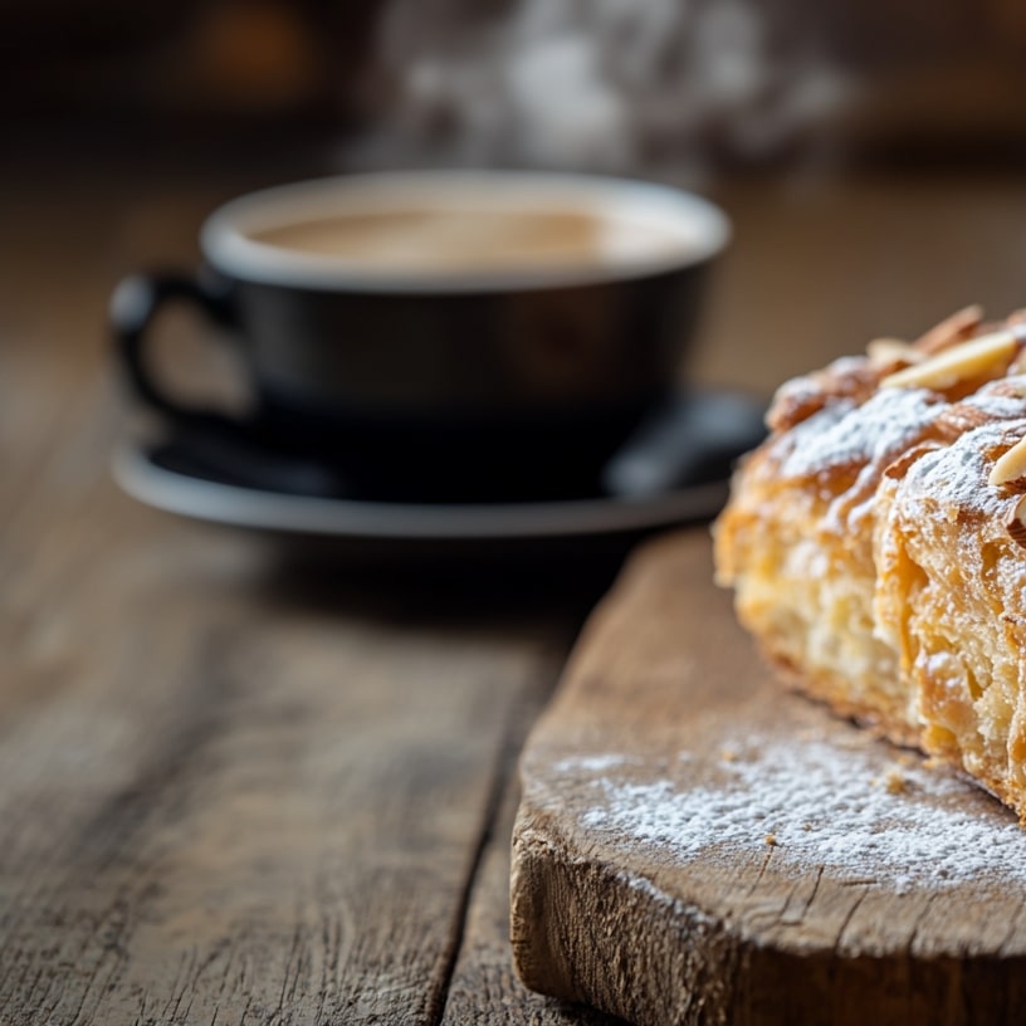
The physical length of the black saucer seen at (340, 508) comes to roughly 12 cm.
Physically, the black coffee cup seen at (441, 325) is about 11 cm in length.
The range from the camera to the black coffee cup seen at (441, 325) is 62 cm.
